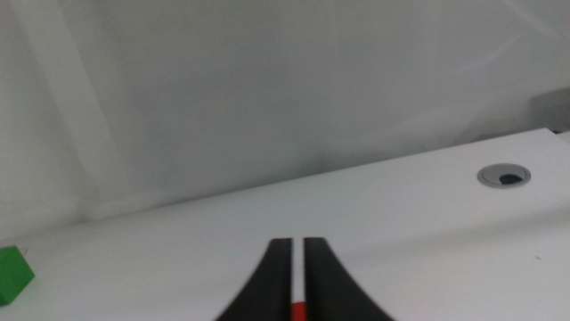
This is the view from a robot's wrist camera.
Please estimate the fingertips' distance from the round grey grommet at 500,175.

44.3 centimeters

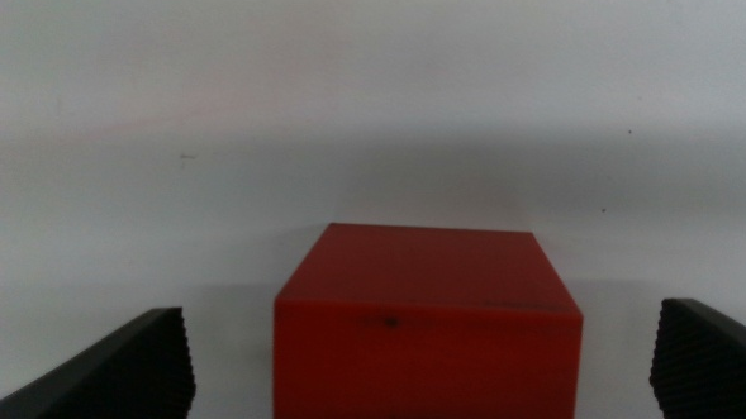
Please estimate the fingertips' distance from the red cube at 428,324.

1.8 centimeters

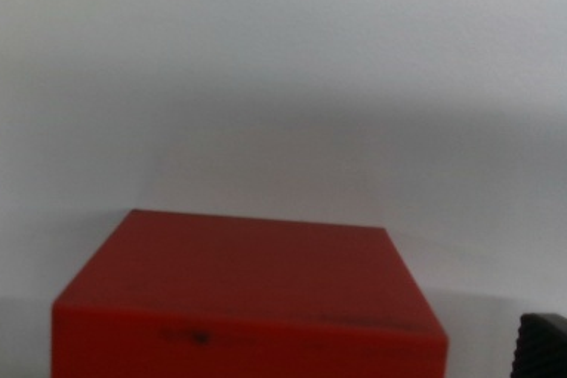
Please estimate the fingertips' distance from the red cube at 252,341.

3.0 centimeters

